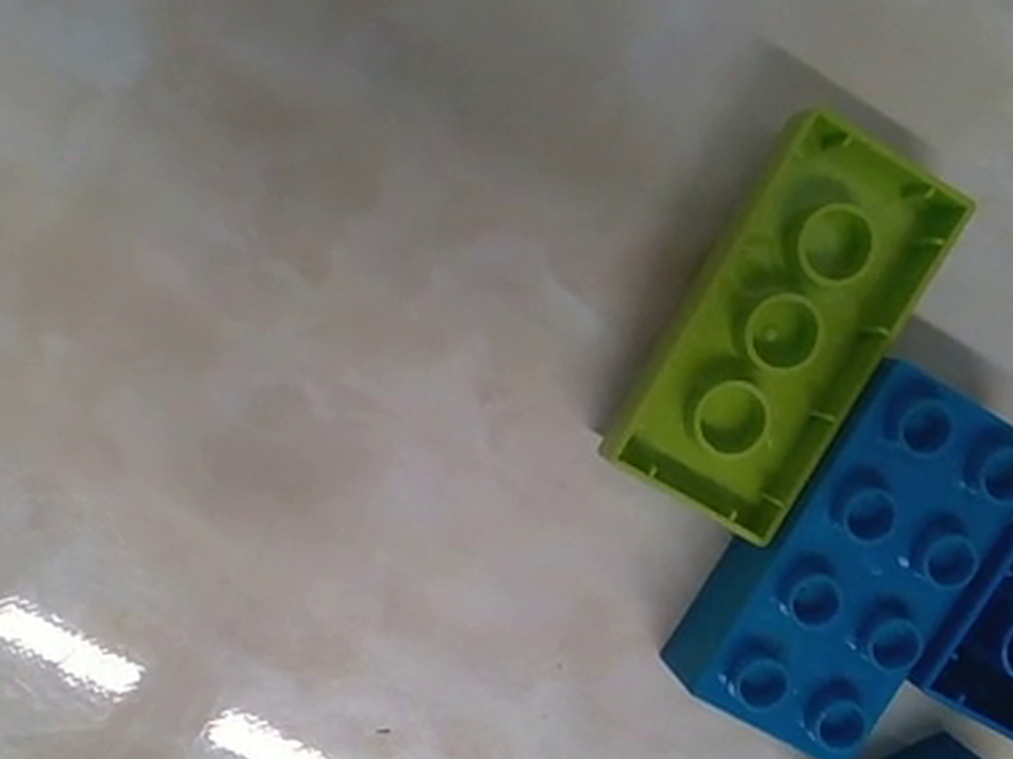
Question: If the image were rotated by two quarter turns, would the blue brick seen at (x=802, y=631) sit on the left or right? Format: JSON
Answer: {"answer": "left"}

Question: If a horizontal line sweeps down the photo from its top edge, which would it touch first, the lime green plastic brick seen at (x=840, y=242) or the blue brick seen at (x=802, y=631)? Format: JSON
Answer: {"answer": "the lime green plastic brick"}

